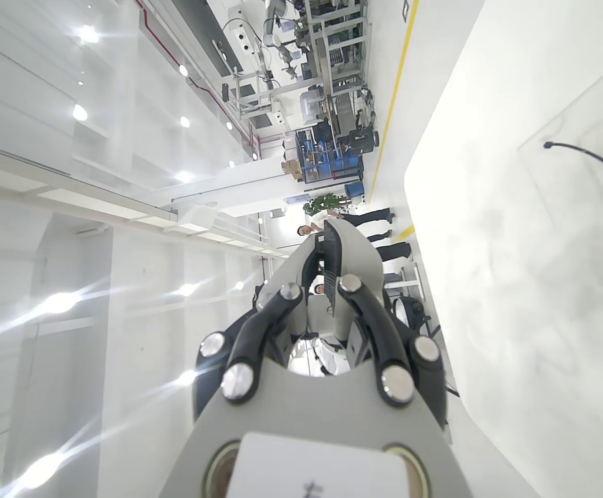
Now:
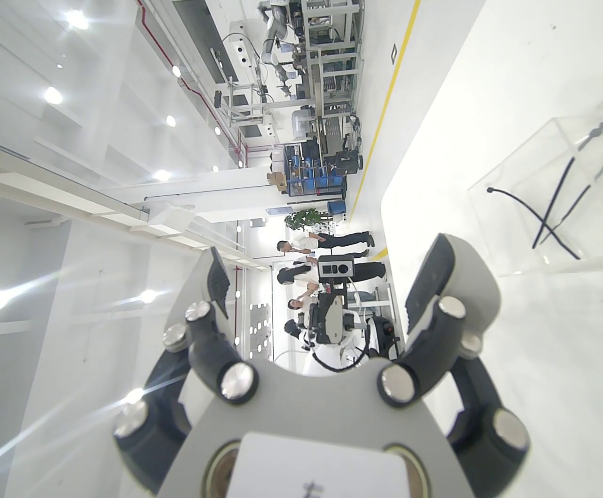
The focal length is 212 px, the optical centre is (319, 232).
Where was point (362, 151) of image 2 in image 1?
[377, 126]
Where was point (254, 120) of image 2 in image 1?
[263, 110]
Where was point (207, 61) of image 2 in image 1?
[211, 54]
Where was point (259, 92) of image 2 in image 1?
[264, 78]
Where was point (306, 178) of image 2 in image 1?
[321, 163]
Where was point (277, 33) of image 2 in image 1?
[276, 10]
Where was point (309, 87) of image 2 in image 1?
[315, 64]
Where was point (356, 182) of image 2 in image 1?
[373, 161]
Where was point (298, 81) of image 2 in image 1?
[303, 60]
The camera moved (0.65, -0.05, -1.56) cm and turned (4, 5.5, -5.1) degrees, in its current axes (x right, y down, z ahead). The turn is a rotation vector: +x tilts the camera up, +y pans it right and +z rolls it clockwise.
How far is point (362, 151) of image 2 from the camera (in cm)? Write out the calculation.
In image 1: (377, 126)
Lens distortion: small
Without the rotation = (377, 126) rotated by (-4, -5.5, 5.1) degrees = (362, 150)
Disparity in y = 150 - 151 = -1 px, too small to triangulate
Depth by eye: about 365.8 cm
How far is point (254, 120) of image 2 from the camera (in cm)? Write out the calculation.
In image 1: (263, 110)
Lens distortion: small
Without the rotation = (263, 110) rotated by (-4, -5.5, 5.1) degrees = (254, 121)
Disparity in y = 121 - 120 = 1 px, too small to triangulate
Depth by eye: about 406.8 cm
